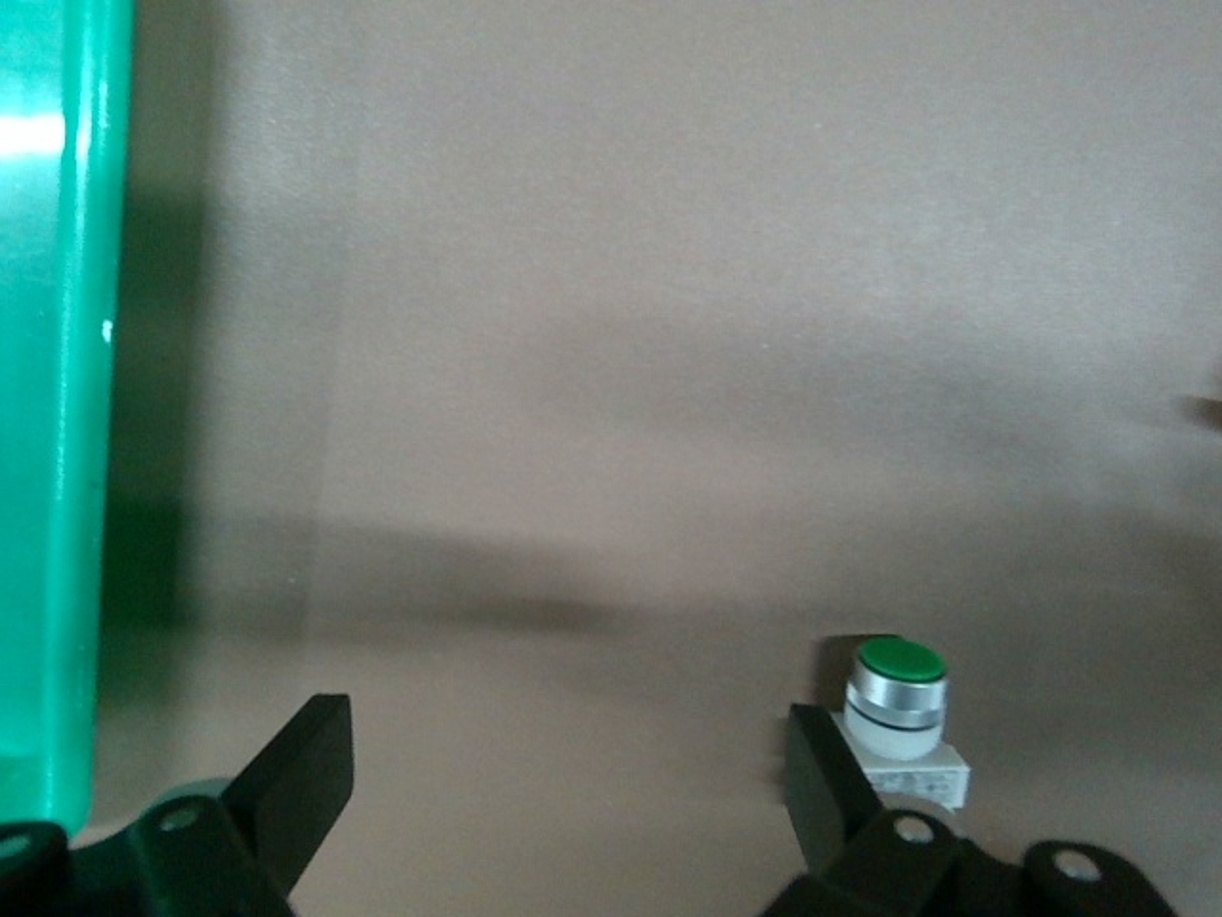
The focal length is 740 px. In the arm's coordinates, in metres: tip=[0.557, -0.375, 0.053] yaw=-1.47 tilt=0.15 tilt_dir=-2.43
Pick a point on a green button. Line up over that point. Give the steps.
Green button: pixel (902, 660)
Going straight down, the gripper lands at: (564, 630)
Error right in the image ≈ 0.100 m
Error up in the image ≈ -0.009 m
Image right, in the arm's axes = (cos(yaw), sin(yaw)) = (cos(-1.47), sin(-1.47)) = (0.101, -0.995)
Image up, in the arm's axes = (-sin(yaw), cos(yaw)) = (0.995, 0.101)
Move = error right * image right + error up * image up = 0.100 * (0.101, -0.995) + (-0.009) * (0.995, 0.101) = (0.001, -0.100) m
Target = tip + move = (0.557, -0.375) + (0.001, -0.100) = (0.558, -0.475) m
Distance to move = sqrt(0.001^2 + (-0.100)^2) = 0.100 m
Lined up already (within 0.02 m)? 0.100 >= 0.02, so no
